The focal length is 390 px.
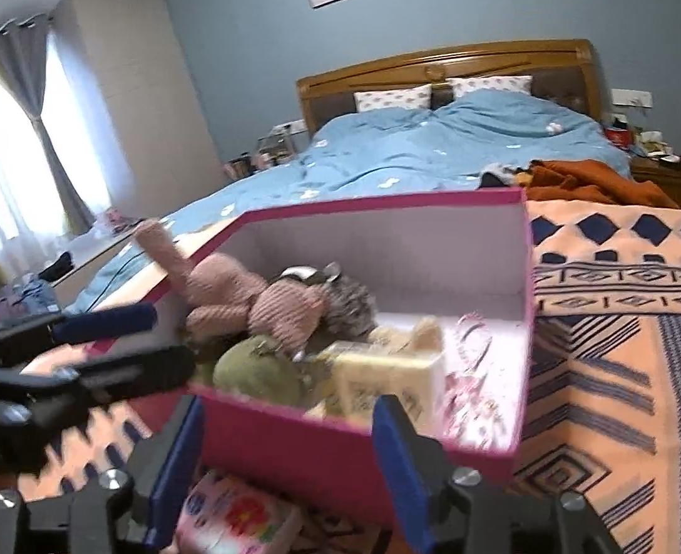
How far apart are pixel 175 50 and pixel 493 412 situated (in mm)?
3184

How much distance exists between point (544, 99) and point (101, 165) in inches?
110.02

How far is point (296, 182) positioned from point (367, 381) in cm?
133.8

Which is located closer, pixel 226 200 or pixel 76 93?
pixel 226 200

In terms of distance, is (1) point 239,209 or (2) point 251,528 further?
(1) point 239,209

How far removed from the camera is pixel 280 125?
2.513m

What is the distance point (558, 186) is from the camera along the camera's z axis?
23.38 inches

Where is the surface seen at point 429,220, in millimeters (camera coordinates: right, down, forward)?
(79, -50, 332)

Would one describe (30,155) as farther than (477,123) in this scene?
Yes

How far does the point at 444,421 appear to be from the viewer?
0.708 ft

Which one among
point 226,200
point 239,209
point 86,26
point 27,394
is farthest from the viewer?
point 86,26

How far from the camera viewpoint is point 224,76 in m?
2.487

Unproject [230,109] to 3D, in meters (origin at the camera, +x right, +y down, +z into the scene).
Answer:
(-0.789, -1.275, 2.621)

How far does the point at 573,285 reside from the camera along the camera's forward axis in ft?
1.073

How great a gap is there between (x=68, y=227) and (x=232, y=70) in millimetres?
1608

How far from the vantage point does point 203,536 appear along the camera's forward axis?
0.177 meters

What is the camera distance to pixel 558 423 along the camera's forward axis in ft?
0.709

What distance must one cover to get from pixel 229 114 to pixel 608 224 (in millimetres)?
2788

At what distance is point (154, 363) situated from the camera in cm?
12.5

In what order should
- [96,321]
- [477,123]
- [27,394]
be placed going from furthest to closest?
[477,123]
[96,321]
[27,394]

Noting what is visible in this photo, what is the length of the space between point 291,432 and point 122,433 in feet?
0.785

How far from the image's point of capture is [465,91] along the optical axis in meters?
1.683

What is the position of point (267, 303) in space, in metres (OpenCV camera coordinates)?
(-0.055, 0.020, 0.289)
